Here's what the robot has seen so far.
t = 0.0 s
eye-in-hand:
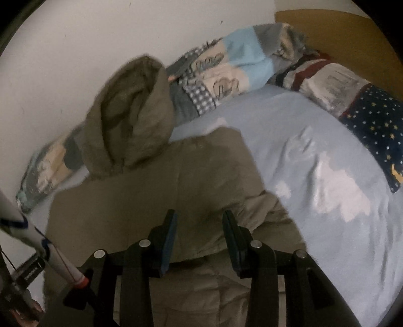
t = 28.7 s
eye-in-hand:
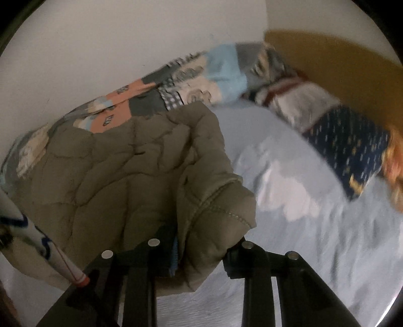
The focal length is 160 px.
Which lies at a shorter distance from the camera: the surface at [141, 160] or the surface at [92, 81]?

The surface at [141, 160] is closer.

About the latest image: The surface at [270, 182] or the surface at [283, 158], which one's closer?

The surface at [270, 182] is closer.

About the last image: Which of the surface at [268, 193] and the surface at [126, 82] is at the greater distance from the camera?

The surface at [126, 82] is the more distant one.

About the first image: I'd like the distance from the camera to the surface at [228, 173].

The camera is 20.2 cm from the surface at [228, 173].

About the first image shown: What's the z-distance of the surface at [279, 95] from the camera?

Close to 42.1 cm.

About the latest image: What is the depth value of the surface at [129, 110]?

44.2 cm or so.

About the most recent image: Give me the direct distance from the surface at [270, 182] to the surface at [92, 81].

About 104.3 cm.

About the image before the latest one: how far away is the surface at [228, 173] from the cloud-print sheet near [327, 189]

I'd say 16.8 cm.

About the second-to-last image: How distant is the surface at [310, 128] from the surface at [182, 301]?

Around 40.0 cm, point to point.

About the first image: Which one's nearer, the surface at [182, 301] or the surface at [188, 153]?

The surface at [182, 301] is the nearer one.

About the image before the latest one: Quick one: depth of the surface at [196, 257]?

About 14.7 cm.

